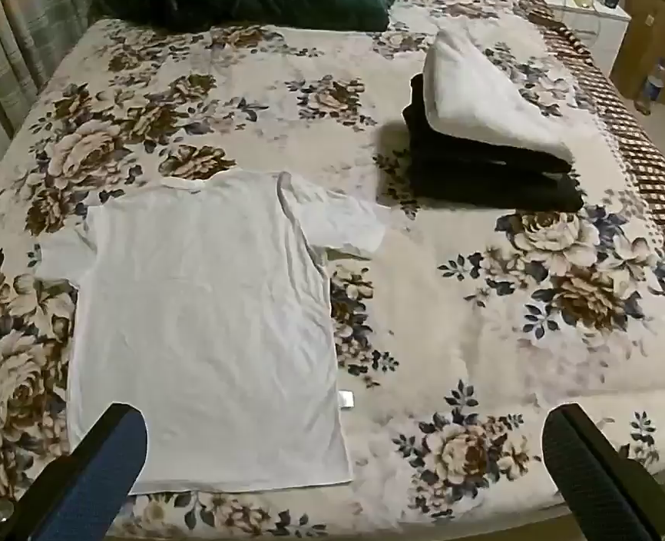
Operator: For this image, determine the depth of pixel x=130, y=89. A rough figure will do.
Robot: 45 inches
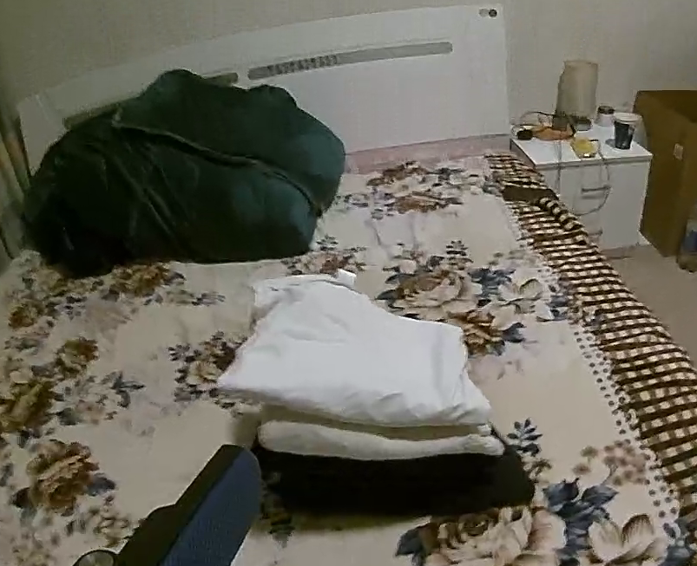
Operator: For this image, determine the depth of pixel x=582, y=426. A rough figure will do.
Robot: 30 inches
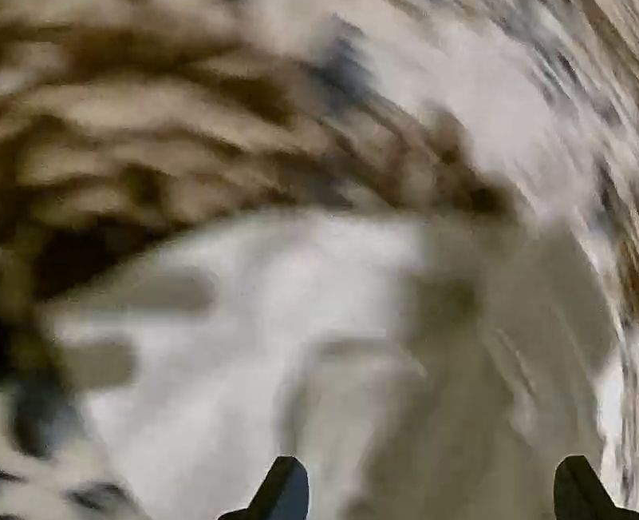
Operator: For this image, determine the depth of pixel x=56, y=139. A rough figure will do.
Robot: 7 inches
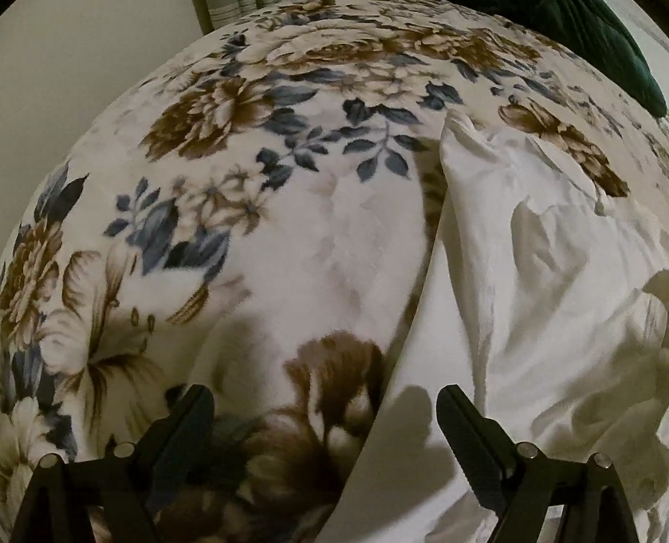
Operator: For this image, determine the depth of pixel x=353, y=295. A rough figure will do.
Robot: 6 inches
